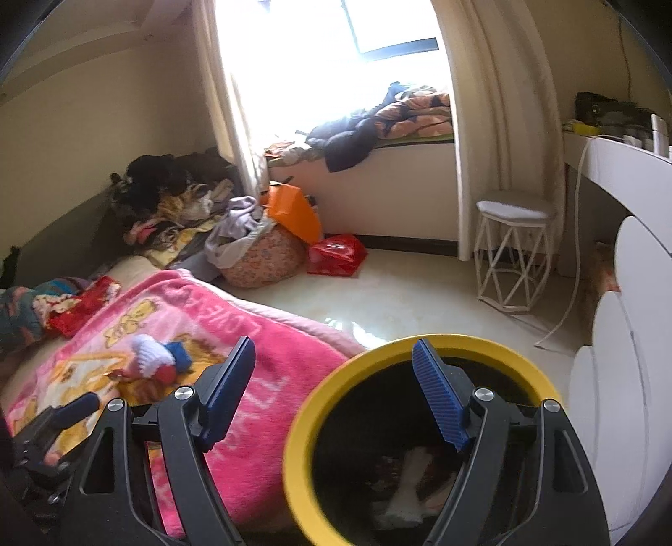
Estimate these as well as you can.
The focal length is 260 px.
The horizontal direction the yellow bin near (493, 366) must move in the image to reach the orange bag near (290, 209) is left.
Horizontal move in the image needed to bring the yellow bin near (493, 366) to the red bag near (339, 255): left.
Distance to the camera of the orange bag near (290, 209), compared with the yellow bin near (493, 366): farther.
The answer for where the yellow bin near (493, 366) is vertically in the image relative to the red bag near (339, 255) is down.
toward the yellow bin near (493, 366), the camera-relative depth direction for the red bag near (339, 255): closer
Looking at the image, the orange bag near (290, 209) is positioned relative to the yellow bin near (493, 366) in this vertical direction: up.
